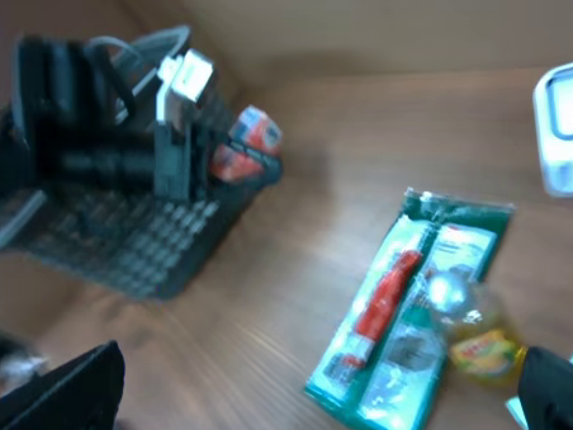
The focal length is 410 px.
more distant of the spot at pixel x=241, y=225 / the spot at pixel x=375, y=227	spot at pixel x=241, y=225
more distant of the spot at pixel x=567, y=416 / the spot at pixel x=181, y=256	spot at pixel x=181, y=256
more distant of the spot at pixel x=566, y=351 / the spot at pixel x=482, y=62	spot at pixel x=482, y=62
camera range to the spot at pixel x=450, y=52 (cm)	64
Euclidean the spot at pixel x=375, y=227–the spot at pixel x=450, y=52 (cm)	32
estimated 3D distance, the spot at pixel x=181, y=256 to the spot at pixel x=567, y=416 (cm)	69
